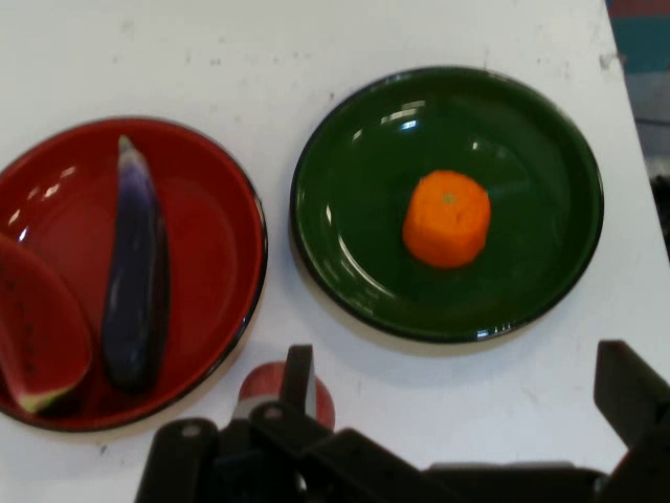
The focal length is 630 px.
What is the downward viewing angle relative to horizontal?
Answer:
66°.
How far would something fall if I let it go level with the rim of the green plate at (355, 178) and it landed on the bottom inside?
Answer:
2.8 centimetres.
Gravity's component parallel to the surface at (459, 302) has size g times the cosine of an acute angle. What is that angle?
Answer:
84°.
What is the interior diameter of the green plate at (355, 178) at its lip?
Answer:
21.9 centimetres.
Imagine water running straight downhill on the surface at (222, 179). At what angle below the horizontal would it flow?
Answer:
49°.
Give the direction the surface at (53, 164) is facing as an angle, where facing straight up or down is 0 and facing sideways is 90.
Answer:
64°.
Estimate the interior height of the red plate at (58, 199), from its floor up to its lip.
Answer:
3.4 centimetres.
